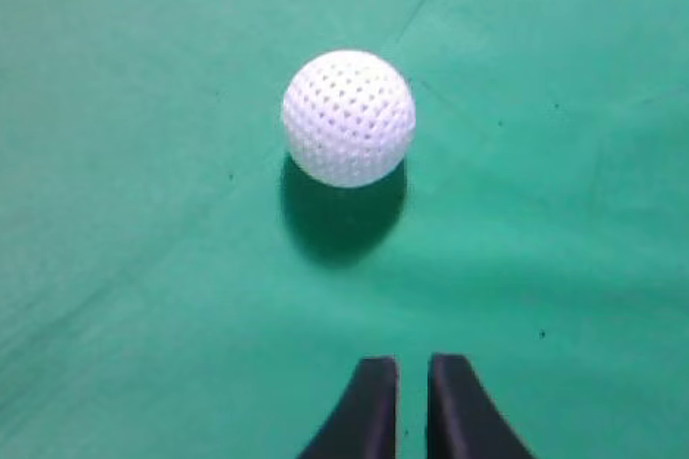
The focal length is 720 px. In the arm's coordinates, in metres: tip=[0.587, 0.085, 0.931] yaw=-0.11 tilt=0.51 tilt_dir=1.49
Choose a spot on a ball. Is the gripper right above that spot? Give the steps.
Ball: pixel (348, 118)
Where the gripper would land: (416, 368)
Gap right in the image: about -0.019 m
Gap up in the image: about 0.068 m
Image right, in the arm's axes = (cos(yaw), sin(yaw)) = (cos(-0.11), sin(-0.11)) = (0.994, -0.110)
Image up, in the arm's axes = (-sin(yaw), cos(yaw)) = (0.110, 0.994)
Move = gap right * image right + gap up * image up = -0.019 * (0.994, -0.110) + 0.068 * (0.110, 0.994) = (-0.011, 0.070) m
Goal = tip + move = (0.587, 0.085) + (-0.011, 0.070) = (0.576, 0.155) m
Length of the move = sqrt((-0.011)^2 + 0.070^2) = 0.071 m
Lined up (within 0.02 m)? 0.071 >= 0.02, so no
